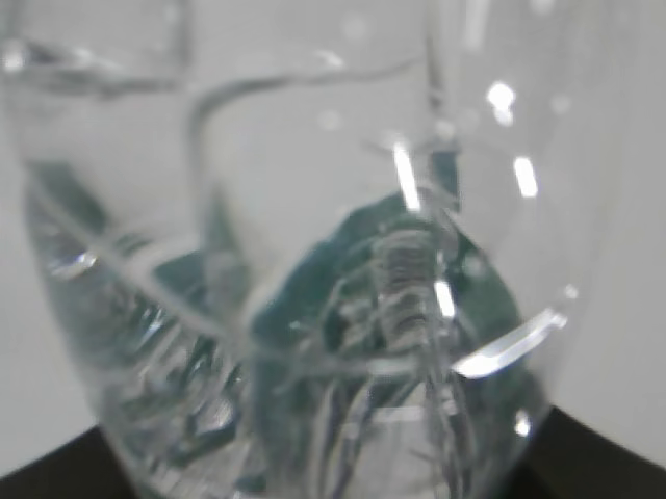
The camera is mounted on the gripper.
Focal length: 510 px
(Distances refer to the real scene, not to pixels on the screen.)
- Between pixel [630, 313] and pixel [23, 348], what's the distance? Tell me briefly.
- About 36.9 cm apart.
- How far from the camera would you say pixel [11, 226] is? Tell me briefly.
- Roughly 31.4 cm.
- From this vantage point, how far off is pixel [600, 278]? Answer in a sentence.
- I'd estimate 30.3 cm.
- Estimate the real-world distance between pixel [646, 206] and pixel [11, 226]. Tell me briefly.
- Roughly 37.6 cm.
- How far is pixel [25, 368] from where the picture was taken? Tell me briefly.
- 33.2 cm, roughly.
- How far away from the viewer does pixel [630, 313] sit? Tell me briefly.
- Somewhere near 29.0 cm.
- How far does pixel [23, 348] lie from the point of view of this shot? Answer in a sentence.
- The depth is 33.0 cm.
